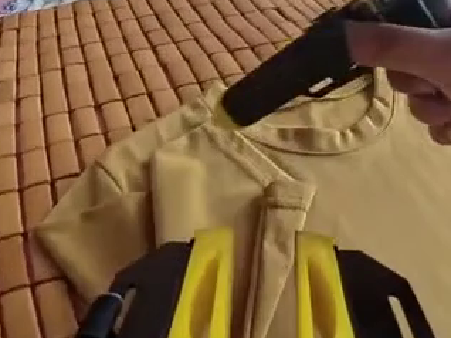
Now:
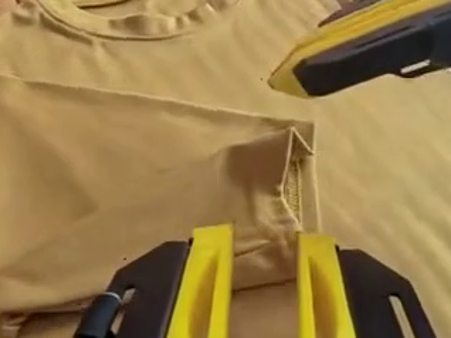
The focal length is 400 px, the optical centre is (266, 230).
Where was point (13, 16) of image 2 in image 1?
[182, 117]
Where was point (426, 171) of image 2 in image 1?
out of view
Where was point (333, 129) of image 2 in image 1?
out of view
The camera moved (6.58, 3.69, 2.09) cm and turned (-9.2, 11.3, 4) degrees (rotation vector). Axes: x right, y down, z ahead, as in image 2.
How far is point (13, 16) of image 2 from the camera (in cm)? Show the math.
Same point in image 1: (182, 117)
Lens distortion: too large to triangulate
Depth: about 25.9 cm
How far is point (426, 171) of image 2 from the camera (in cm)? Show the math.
Same point in image 1: out of view, so can't triangulate
Depth: about 29.3 cm
